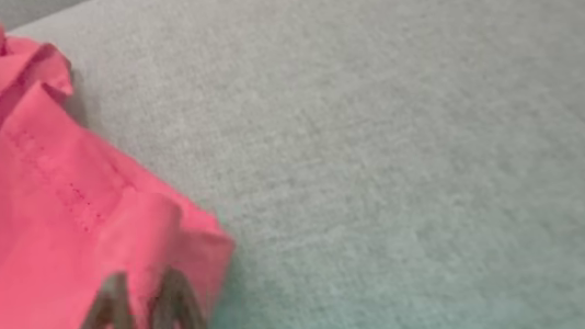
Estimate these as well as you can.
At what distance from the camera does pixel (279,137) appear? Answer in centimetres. Approx. 15.9 centimetres
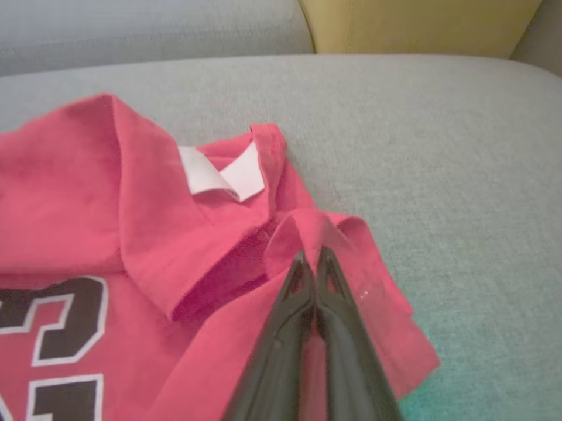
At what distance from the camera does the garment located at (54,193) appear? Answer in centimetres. Approx. 14.1 centimetres
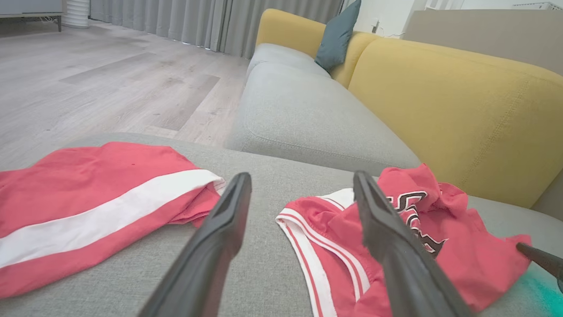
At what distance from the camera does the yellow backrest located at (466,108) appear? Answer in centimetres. Approx. 67.3 centimetres
